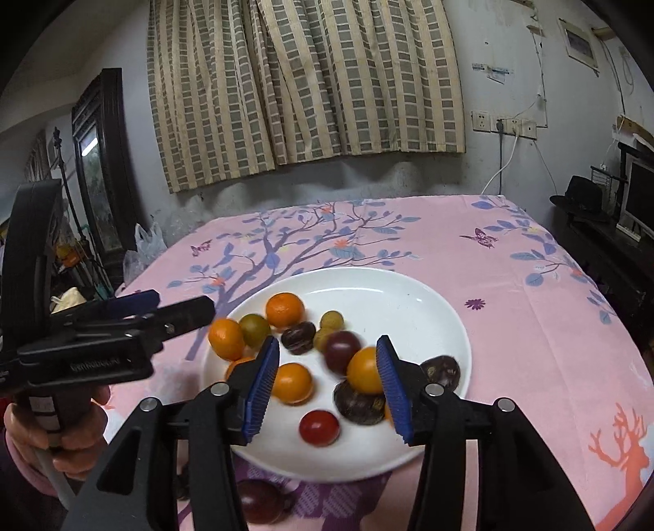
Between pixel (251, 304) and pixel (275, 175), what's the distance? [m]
0.940 metres
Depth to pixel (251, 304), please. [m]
0.300 metres
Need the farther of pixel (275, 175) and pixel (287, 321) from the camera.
pixel (275, 175)
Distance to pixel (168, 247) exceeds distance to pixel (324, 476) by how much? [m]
1.013 metres
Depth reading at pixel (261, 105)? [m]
0.775 metres
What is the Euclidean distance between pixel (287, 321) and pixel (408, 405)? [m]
0.207 metres
